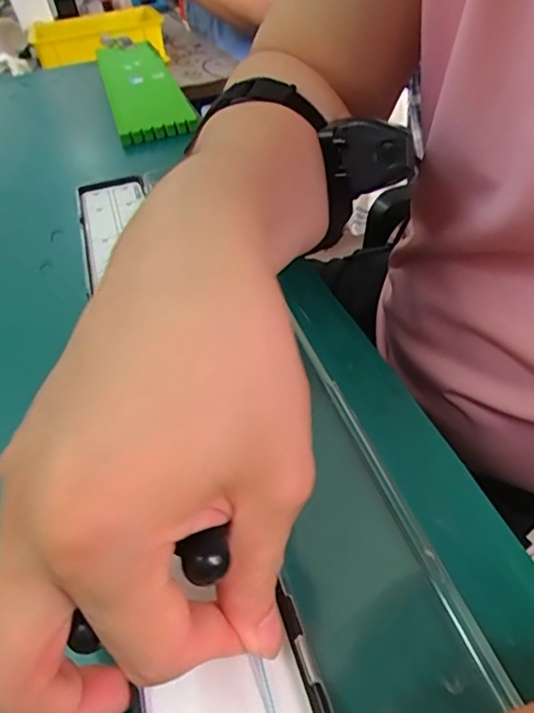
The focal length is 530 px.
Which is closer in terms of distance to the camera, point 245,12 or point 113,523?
point 113,523

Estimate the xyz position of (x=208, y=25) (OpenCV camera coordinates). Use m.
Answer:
(-0.130, -0.728, 1.159)

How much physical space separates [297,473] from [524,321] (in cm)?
19.4

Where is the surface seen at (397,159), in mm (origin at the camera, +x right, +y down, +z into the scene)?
(60, -91, 243)

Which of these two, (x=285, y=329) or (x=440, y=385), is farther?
(x=440, y=385)

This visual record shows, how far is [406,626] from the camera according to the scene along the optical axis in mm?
188

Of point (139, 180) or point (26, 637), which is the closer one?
point (26, 637)

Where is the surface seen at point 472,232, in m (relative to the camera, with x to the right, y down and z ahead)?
(0.116, -0.069, 0.296)

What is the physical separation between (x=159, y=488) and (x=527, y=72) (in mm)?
224

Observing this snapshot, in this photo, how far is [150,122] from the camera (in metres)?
0.529

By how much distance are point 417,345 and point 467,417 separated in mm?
58

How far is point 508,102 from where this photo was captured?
0.236 m

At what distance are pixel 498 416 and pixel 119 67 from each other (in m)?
0.636

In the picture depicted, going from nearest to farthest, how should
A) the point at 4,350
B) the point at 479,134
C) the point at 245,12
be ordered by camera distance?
the point at 479,134 → the point at 4,350 → the point at 245,12

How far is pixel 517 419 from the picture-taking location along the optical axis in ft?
1.066

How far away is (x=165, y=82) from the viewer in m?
0.625

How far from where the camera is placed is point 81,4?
1117 millimetres

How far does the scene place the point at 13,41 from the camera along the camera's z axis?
1.234 metres

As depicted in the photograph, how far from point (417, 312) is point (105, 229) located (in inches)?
9.48

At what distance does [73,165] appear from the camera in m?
0.900

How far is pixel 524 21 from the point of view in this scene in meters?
0.213

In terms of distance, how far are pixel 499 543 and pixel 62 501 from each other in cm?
16.5

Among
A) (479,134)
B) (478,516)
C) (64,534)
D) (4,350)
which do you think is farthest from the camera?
(4,350)
